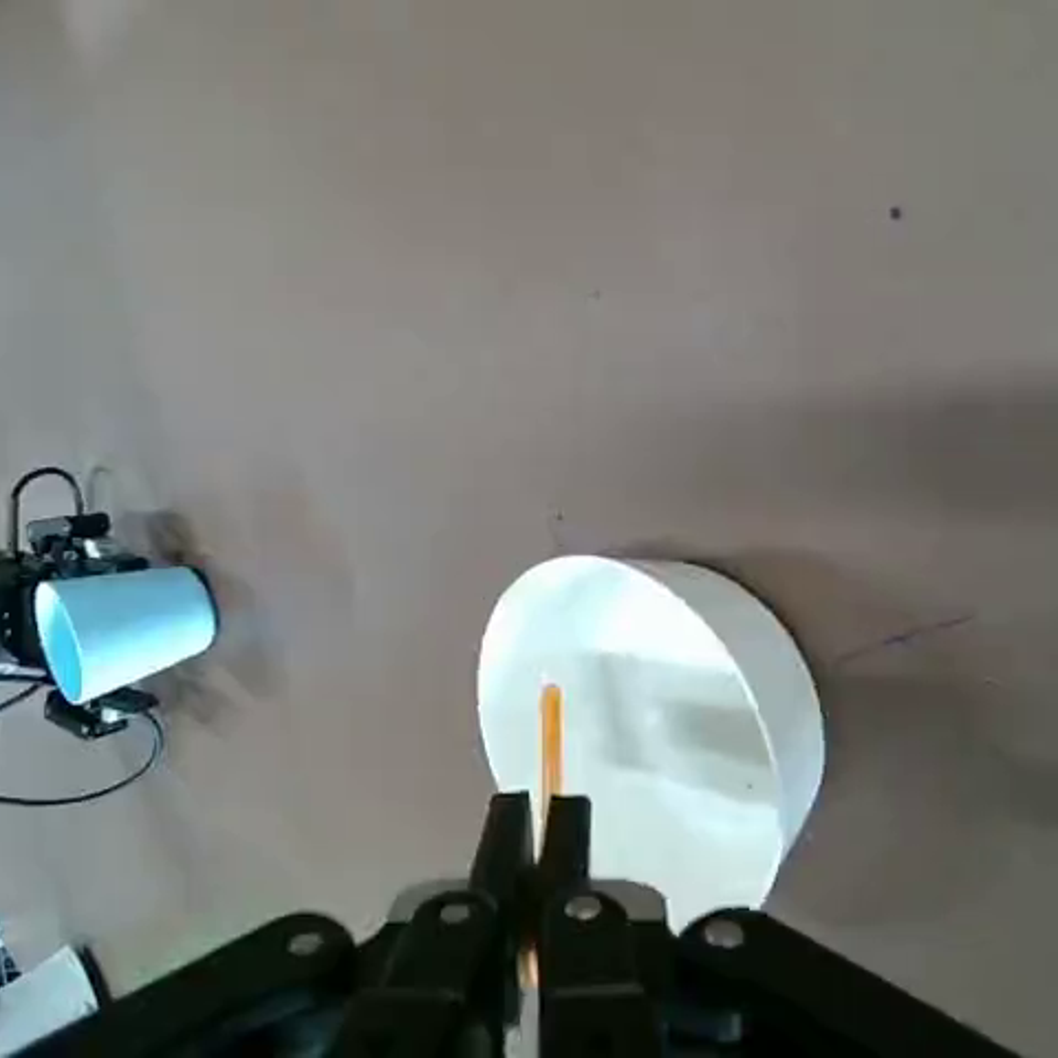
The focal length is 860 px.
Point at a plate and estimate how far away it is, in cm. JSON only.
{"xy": [649, 728], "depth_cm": 29.4}
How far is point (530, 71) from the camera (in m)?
0.28
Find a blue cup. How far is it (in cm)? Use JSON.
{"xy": [122, 631], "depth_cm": 49.0}
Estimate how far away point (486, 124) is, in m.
0.30
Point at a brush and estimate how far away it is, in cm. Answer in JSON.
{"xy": [552, 752], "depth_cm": 19.8}
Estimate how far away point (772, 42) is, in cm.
22.7
